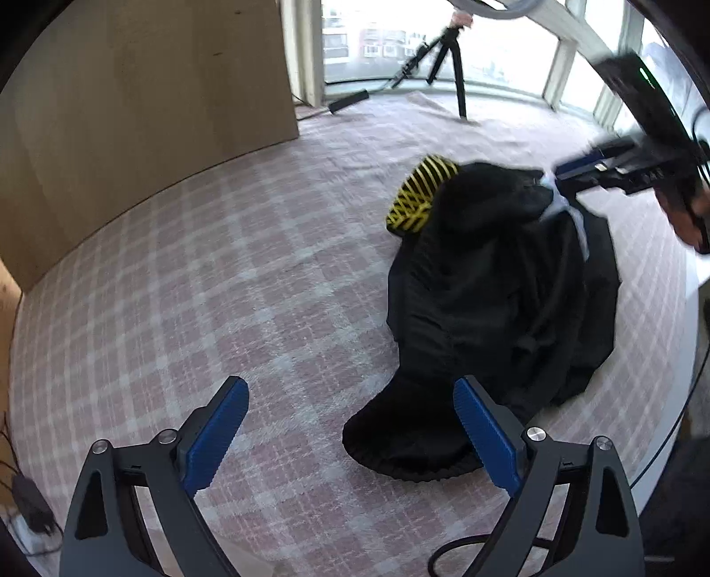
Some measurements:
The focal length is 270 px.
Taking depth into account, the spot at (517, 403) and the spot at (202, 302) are 23.9cm apart.
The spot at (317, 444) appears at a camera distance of 14.8cm.
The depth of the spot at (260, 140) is 29.8cm.
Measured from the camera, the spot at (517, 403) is 14.1cm away.
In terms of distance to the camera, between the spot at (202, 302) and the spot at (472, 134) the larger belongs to the spot at (472, 134).
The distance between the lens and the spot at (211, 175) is 28.1cm.
